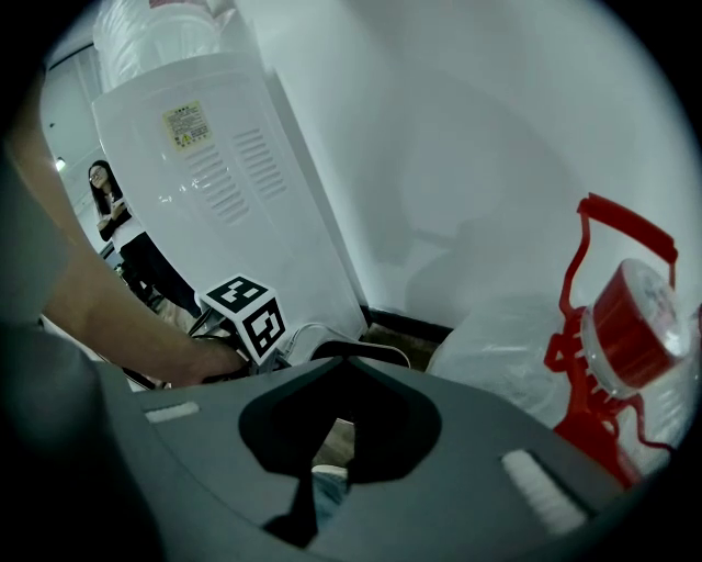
Depth to the point at (400, 292), please. I need it in millimetres. Roughly is fine.
=> Somewhere near 396mm.
Estimate depth: the point at (306, 247). I need it in millimetres. Roughly is fine.
=> I'd estimate 311mm.
Please report the distance between the lens and the point at (286, 177). I need it in millimetres. Roughly is fine.
=> 246mm, roughly.
Find out if the point at (239, 260) is farther than 100mm from the camera
=> yep
Estimate the real-world distance between the point at (306, 247) and the point at (265, 301). I need it in millimetres. Roughly is fine.
=> 169mm
Depth to the point at (265, 301), please. I need it in millimetres. Roughly is fine.
=> The point at (265, 301) sits about 164mm away.
